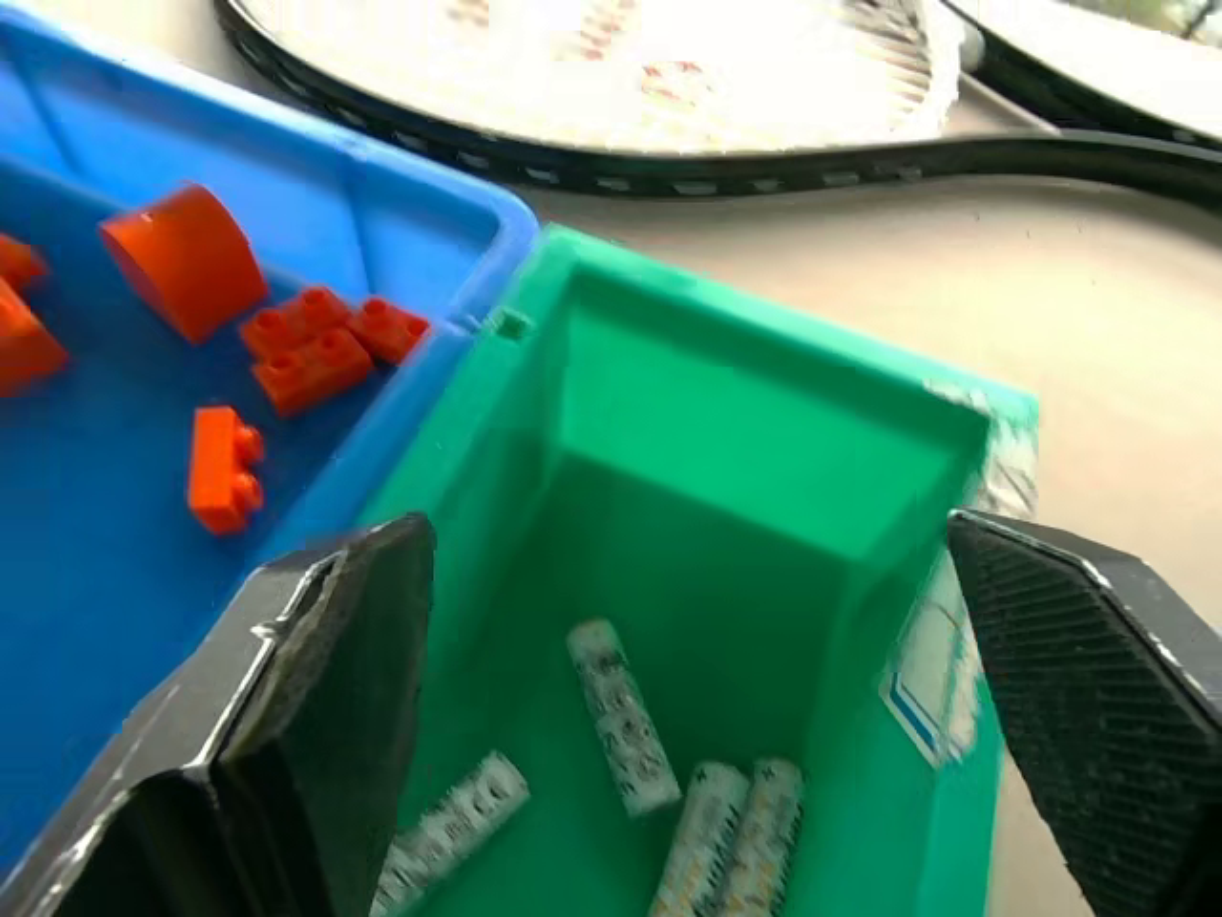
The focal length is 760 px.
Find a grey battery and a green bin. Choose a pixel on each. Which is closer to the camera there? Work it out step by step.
Grey battery: pixel (493, 791), depth ≈ 17.2 cm
Green bin: pixel (707, 533), depth ≈ 20.7 cm
Compare the depths: 17.2 < 20.7
Closer: grey battery
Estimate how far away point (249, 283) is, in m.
0.231
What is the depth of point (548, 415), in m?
0.191
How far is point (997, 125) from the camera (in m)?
0.333
